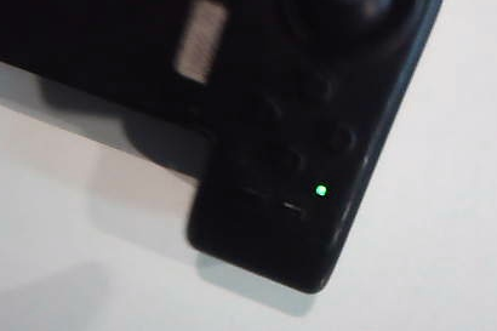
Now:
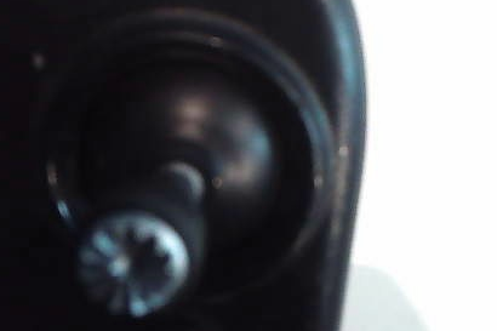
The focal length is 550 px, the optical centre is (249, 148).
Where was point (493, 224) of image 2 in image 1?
out of view
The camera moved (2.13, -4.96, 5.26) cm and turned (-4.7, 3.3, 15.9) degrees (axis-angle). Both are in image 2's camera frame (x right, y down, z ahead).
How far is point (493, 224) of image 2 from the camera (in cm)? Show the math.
Same point in image 1: out of view, so can't triangulate
Depth by eye ≈ 10.3 cm
